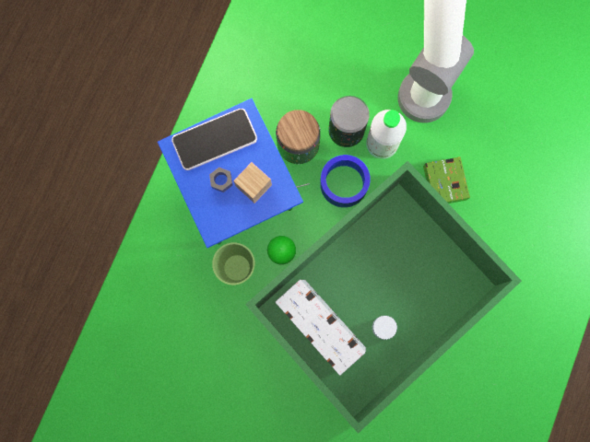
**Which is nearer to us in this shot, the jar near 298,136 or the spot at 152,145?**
The jar near 298,136 is closest.

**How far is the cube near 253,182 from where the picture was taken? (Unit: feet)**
Around 4.2 ft.

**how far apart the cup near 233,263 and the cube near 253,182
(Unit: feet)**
That's roughly 0.7 ft.

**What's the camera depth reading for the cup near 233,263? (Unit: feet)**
4.6 ft.

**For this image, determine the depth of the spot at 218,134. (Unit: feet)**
About 4.4 ft from the camera.

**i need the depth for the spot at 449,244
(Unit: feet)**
It's about 4.7 ft away.

